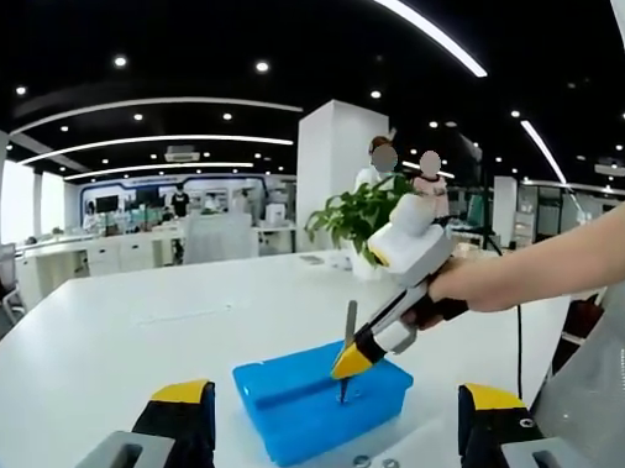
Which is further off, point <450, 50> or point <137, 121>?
Point <137, 121>.

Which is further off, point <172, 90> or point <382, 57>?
Point <172, 90>.

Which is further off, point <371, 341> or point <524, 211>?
Point <524, 211>.

